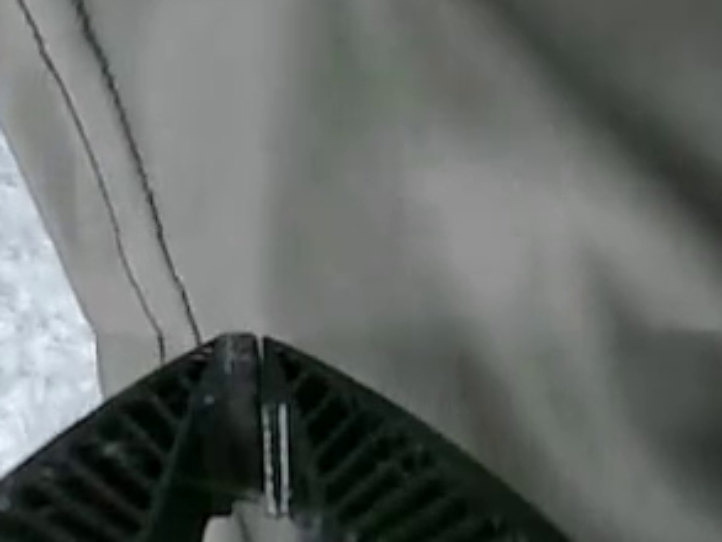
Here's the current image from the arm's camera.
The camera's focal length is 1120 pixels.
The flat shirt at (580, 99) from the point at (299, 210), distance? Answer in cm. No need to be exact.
4 cm
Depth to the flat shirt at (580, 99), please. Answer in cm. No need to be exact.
15 cm
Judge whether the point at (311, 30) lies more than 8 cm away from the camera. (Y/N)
Y
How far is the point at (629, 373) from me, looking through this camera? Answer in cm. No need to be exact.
17 cm
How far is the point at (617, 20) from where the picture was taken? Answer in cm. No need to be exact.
15 cm
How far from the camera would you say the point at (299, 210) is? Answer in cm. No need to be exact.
16 cm
